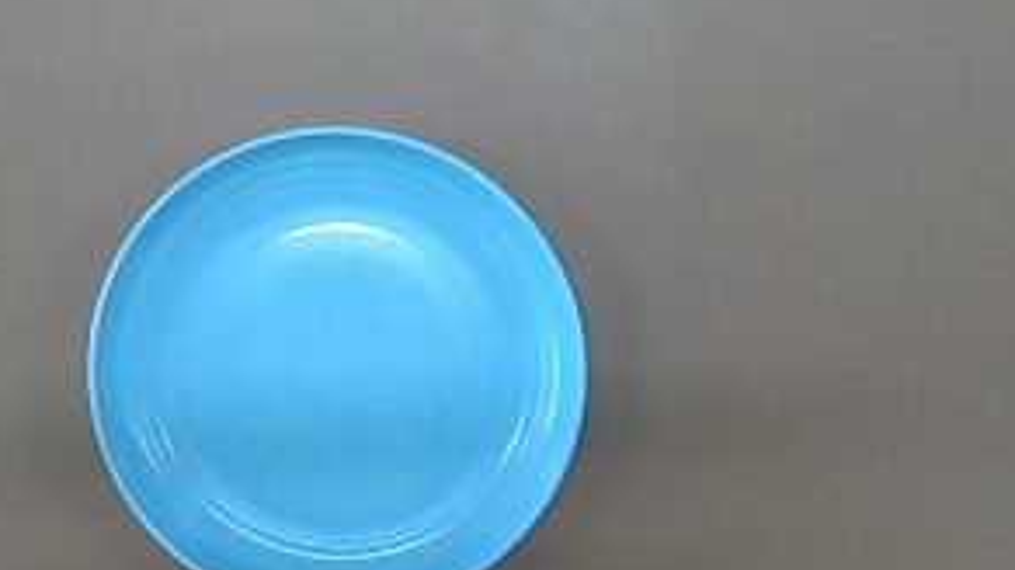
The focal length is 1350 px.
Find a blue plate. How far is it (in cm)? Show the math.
Location: (335, 331)
Opposite edges: (92, 371), (585, 371)
Apparent span = 585 - 92 = 493 px
Physical span ≈ 19.5 cm
Depth = focal length · physical span / apparent span = 1350 · 19.5 / 493 = 53.4 cm
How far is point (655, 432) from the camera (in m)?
0.559
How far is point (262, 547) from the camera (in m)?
0.556
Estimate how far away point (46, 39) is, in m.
0.542
